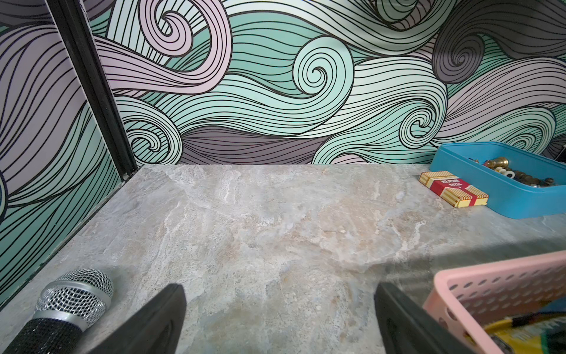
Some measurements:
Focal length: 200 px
Prompt: Compare the depth of the point at (253, 148) and the point at (243, 179); which is closer to the camera?
Response: The point at (243, 179) is closer.

Prompt: Find the depth of the point at (146, 60). No need to be exact.
Response: It's roughly 386 mm from the lens.

Prompt: Tell me the distance from the viewpoint to the point at (65, 55). No need to be exact.
Response: It's about 332 mm away.

Prompt: distance camera the point at (131, 12)
No need to be exact.
Response: I'd estimate 348 mm.

Prompt: Which sits in front relative to the camera, the point at (445, 324) or the point at (436, 199)?
Response: That's the point at (445, 324).

